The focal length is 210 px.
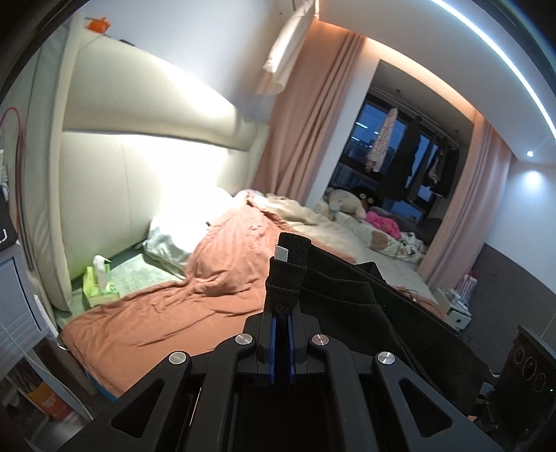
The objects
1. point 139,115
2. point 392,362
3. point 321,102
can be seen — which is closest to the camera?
point 392,362

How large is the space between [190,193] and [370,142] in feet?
7.764

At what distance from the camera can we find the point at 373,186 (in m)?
2.426

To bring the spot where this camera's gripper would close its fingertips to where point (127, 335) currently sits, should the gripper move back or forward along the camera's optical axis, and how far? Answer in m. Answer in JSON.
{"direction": "forward", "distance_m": 0.217}

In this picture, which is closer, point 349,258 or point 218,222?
point 218,222

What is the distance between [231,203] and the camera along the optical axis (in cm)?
91.9

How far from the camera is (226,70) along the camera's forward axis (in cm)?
83.5

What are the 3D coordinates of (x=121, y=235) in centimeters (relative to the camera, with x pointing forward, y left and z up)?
(48.8, 45.5, 1.7)

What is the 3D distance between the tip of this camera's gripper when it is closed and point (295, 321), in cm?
4.1

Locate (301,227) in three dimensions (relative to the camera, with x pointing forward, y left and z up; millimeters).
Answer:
(1257, -123, 80)

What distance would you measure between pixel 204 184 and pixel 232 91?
621mm

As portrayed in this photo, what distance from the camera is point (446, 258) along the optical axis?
1.605 metres

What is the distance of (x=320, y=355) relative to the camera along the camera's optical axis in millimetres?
71

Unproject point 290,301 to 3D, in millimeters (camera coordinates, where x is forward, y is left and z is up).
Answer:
(101, -5, -29)

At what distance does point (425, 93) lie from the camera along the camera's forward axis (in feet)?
4.527

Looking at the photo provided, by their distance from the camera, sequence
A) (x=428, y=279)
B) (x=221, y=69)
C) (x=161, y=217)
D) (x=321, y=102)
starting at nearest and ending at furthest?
(x=161, y=217) < (x=221, y=69) < (x=321, y=102) < (x=428, y=279)

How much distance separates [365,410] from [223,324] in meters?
0.539

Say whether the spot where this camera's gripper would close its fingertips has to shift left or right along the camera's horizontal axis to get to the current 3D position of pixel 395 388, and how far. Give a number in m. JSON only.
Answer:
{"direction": "right", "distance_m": 0.037}

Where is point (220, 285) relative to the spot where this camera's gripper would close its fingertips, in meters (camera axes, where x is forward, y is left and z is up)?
(0.484, 0.177, -0.097)

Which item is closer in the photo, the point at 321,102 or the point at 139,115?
the point at 139,115

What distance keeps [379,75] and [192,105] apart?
6.852 ft

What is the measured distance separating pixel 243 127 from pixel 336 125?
0.844 meters

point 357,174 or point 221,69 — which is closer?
point 221,69

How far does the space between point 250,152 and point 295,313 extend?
165.1cm

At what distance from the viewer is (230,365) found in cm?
6.3

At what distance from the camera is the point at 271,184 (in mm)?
1704

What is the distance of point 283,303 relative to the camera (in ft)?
0.330
